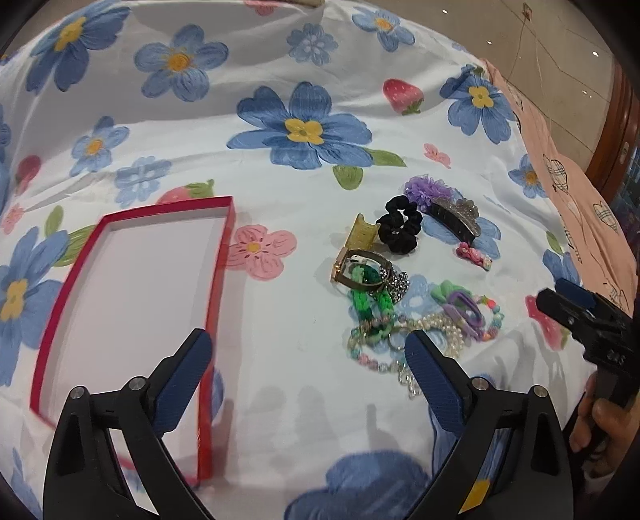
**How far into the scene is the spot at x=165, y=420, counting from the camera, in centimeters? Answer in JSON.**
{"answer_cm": 5.9}

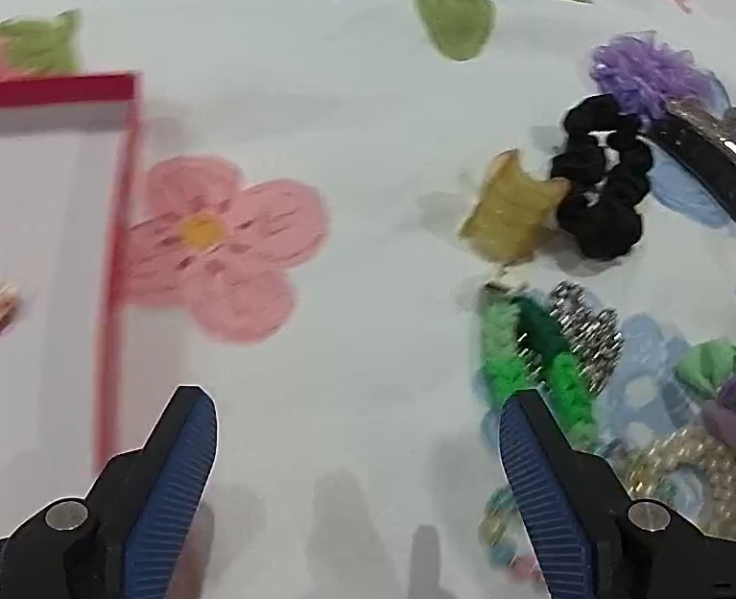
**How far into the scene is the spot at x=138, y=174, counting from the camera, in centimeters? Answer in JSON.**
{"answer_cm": 21.4}

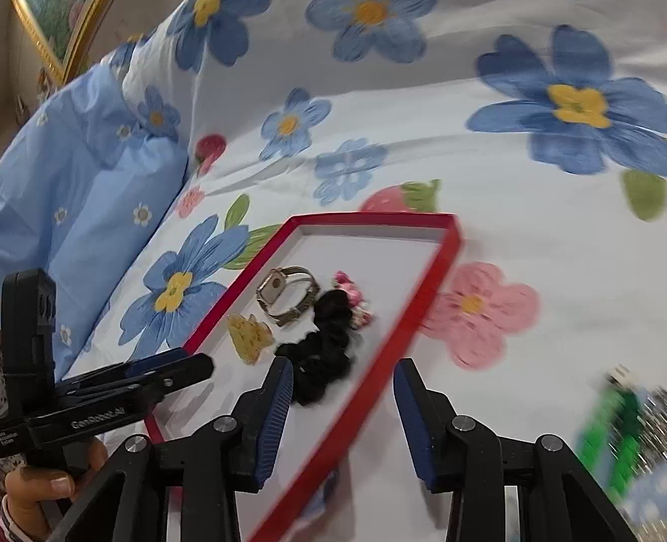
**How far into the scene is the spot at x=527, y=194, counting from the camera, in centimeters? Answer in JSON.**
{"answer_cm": 21.7}

